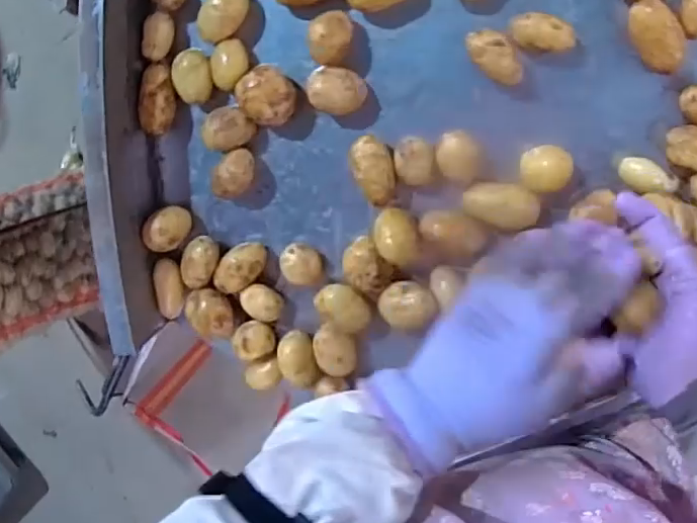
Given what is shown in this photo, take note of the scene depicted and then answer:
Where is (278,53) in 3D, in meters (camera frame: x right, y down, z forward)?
(-0.065, -0.170, 0.496)

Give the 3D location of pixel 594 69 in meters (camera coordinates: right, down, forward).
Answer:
(0.188, -0.157, 0.452)

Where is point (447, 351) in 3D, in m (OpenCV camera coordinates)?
(0.059, 0.054, 0.371)

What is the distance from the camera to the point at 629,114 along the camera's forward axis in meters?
0.457

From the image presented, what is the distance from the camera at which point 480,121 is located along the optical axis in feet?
1.611

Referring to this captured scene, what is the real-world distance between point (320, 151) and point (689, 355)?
329mm

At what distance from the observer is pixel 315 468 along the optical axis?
321 mm

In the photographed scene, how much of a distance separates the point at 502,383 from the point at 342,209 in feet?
0.760

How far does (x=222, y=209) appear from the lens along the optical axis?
0.545 meters

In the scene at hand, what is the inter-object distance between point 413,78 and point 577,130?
5.53 inches

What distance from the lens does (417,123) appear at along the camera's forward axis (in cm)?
49.9

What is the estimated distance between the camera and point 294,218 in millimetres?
531

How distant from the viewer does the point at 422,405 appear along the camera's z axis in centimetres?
34.9

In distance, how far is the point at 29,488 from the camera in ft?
5.585

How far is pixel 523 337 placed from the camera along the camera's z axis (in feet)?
1.156
